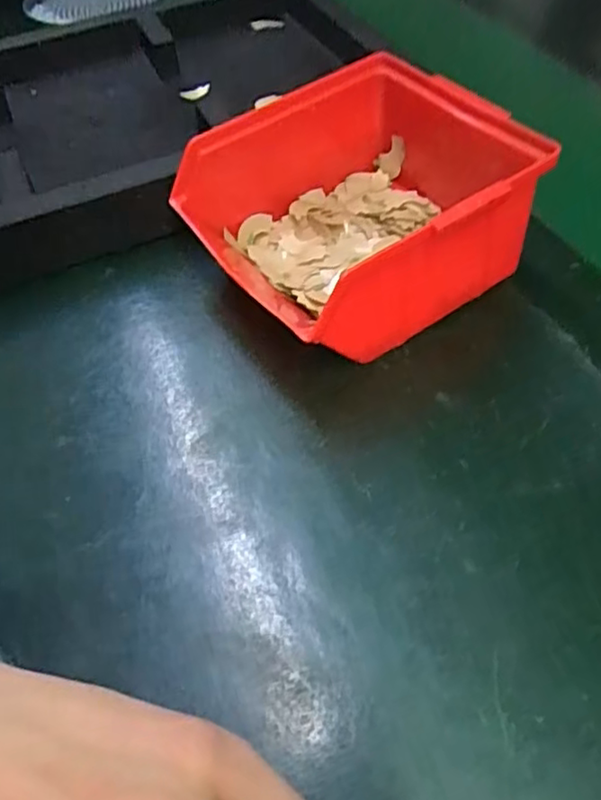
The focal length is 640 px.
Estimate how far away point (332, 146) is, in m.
0.258
